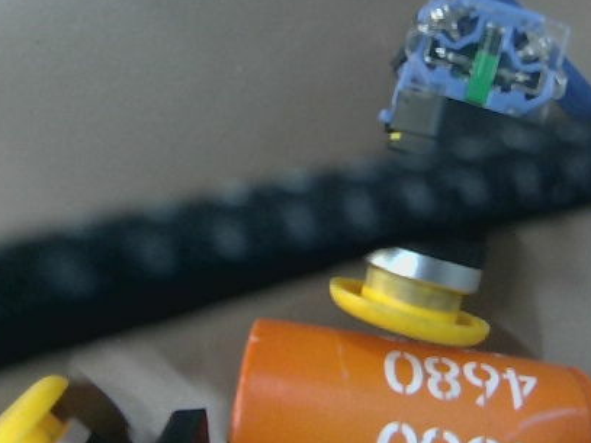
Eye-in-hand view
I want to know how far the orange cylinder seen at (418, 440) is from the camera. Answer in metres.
It's about 0.136 metres away.
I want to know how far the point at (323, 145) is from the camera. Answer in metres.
It's about 0.178 metres away.
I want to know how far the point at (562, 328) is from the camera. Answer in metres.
It's about 0.181 metres away.
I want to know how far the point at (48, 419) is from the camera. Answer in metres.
It's about 0.165 metres away.
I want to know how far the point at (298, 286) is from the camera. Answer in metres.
It's about 0.182 metres away.
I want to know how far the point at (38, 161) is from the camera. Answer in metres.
It's about 0.180 metres away.
